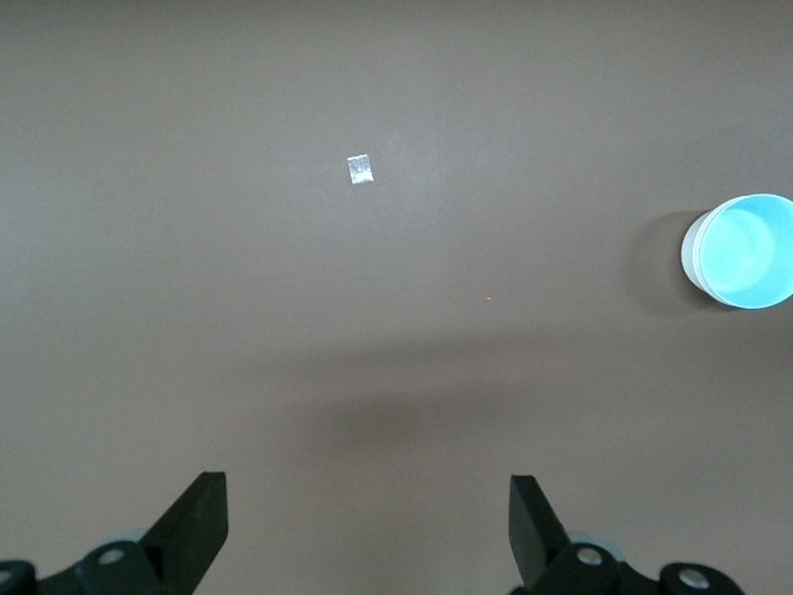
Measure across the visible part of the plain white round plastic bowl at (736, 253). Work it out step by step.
Physical size ~ 11.8 cm
Edge pixels: (737, 198), (737, 306)
Apparent size = 306 - 198 = 108 px
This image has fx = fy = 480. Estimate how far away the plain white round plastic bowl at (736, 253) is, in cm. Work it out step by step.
Distance from the camera = focal length * physical size / apparent size = 480 * 11.8 / 108 = 52.4 cm
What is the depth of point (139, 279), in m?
0.558
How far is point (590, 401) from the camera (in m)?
0.572
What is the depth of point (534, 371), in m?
0.568
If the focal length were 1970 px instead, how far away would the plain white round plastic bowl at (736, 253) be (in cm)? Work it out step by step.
Distance from the camera = focal length * physical size / apparent size = 1970 * 11.8 / 108 = 215.2 cm
